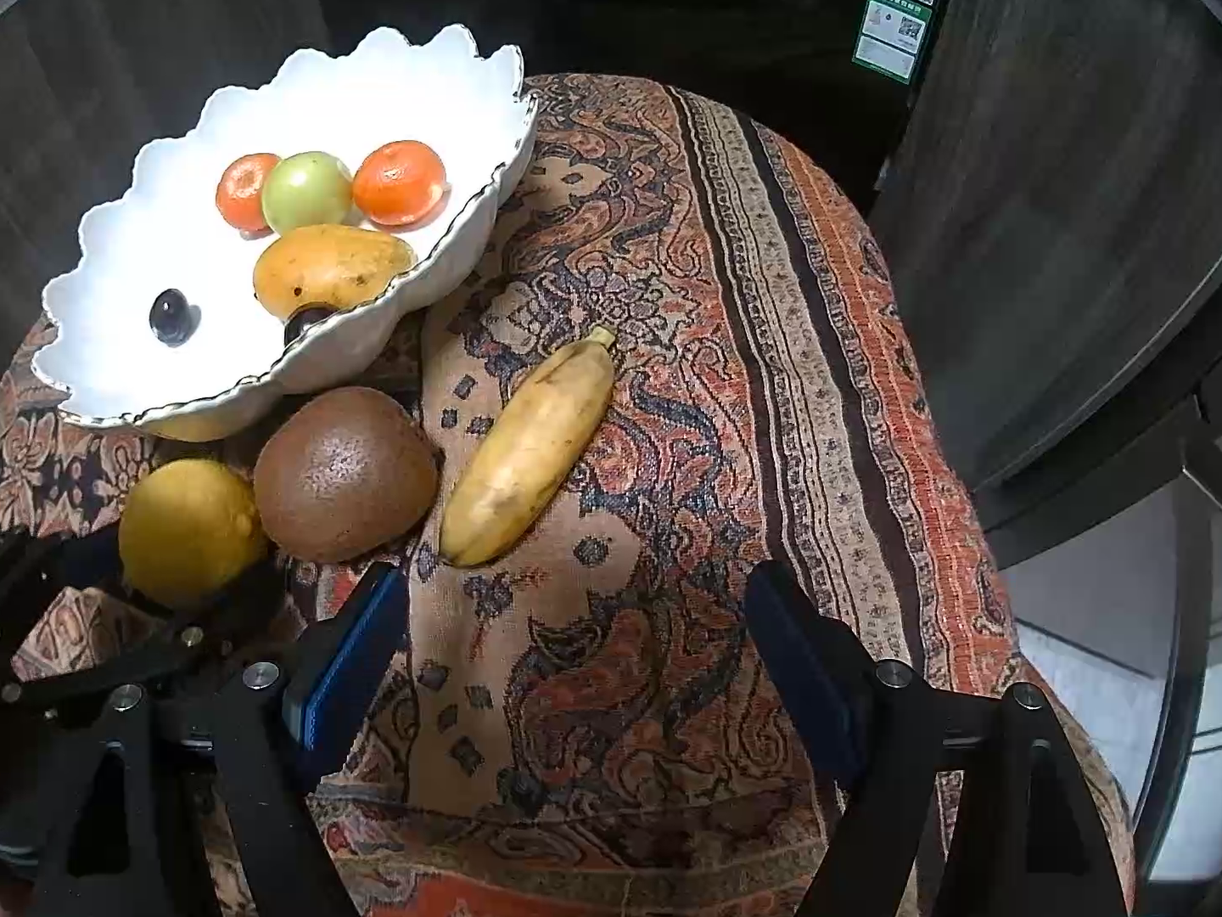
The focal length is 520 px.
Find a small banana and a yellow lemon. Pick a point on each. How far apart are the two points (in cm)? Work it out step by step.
Small banana: at (551, 417), depth ≈ 16.7 cm
Yellow lemon: at (193, 524), depth ≈ 13.4 cm
Difference in the image plane ≈ 12.0 cm
Depth difference = 16.7 − 13.4 = 3.3 cm
Straight-line distance = √(difference in the image plane² + depth difference²) = √(12.0² + 3.3²) = 12.4 cm
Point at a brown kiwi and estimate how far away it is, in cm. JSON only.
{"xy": [344, 478], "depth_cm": 14.2}
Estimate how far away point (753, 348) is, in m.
0.205
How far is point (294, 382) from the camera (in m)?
0.147
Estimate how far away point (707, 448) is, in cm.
18.3
